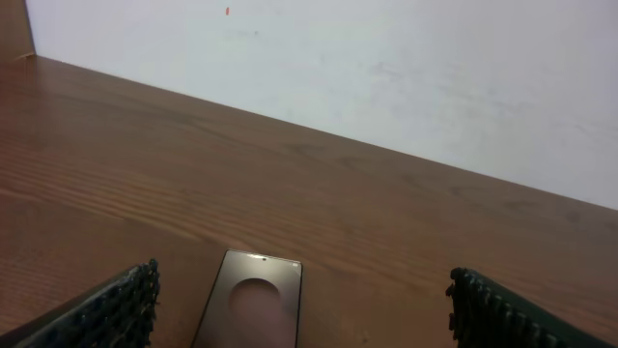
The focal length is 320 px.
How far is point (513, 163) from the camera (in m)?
0.639
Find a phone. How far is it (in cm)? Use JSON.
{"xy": [252, 310], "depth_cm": 26.2}
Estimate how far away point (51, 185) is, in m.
0.322
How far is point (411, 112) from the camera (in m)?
0.586
